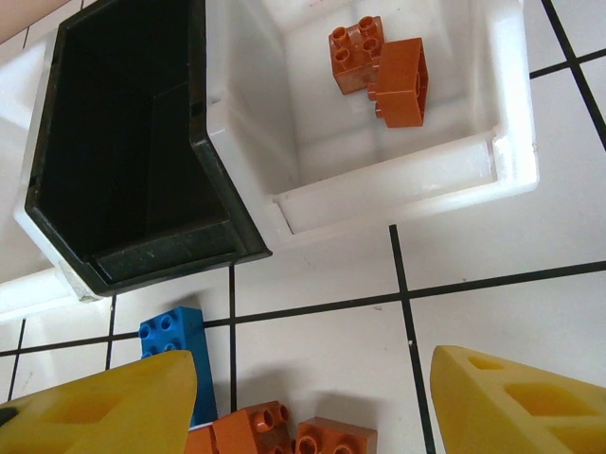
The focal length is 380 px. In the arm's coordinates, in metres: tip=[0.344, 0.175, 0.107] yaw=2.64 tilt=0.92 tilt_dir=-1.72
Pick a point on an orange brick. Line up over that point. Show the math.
Orange brick: at (256, 429)
Going straight down, the gripper lands at: (395, 373)
Gap right in the image: about -0.058 m
Gap up in the image: about -0.023 m
Image right, in the arm's axes = (cos(yaw), sin(yaw)) = (cos(2.64), sin(2.64)) = (-0.877, 0.481)
Image up, in the arm's axes = (-sin(yaw), cos(yaw)) = (-0.481, -0.877)
Move = gap right * image right + gap up * image up = -0.058 * (-0.877, 0.481) + (-0.023) * (-0.481, -0.877) = (0.062, -0.008) m
Target = tip + move = (0.344, 0.175) + (0.062, -0.008) = (0.406, 0.167) m
Length of the move = sqrt(0.062^2 + (-0.008)^2) = 0.063 m
Lined up before moving (within 0.02 m)? 0.063 >= 0.02, so no
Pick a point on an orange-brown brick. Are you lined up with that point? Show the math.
Orange-brown brick: at (320, 435)
Going straight down, the gripper lands at: (395, 373)
Gap right in the image: about -0.031 m
Gap up in the image: about -0.025 m
Image right, in the arm's axes = (cos(yaw), sin(yaw)) = (cos(2.64), sin(2.64)) = (-0.877, 0.481)
Image up, in the arm's axes = (-sin(yaw), cos(yaw)) = (-0.481, -0.877)
Move = gap right * image right + gap up * image up = -0.031 * (-0.877, 0.481) + (-0.025) * (-0.481, -0.877) = (0.039, 0.007) m
Target = tip + move = (0.344, 0.175) + (0.039, 0.007) = (0.383, 0.182) m
Length of the move = sqrt(0.039^2 + 0.007^2) = 0.040 m
Lined up (within 0.02 m)? 0.040 >= 0.02, so no
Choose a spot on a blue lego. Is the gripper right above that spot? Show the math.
Blue lego: at (177, 330)
Going straight down, the gripper lands at: (395, 373)
Gap right in the image: about -0.115 m
Gap up in the image: about 0.025 m
Image right, in the arm's axes = (cos(yaw), sin(yaw)) = (cos(2.64), sin(2.64)) = (-0.877, 0.481)
Image up, in the arm's axes = (-sin(yaw), cos(yaw)) = (-0.481, -0.877)
Move = gap right * image right + gap up * image up = -0.115 * (-0.877, 0.481) + 0.025 * (-0.481, -0.877) = (0.089, -0.077) m
Target = tip + move = (0.344, 0.175) + (0.089, -0.077) = (0.433, 0.098) m
Length of the move = sqrt(0.089^2 + (-0.077)^2) = 0.118 m
Lined up (within 0.02 m)? 0.118 >= 0.02, so no
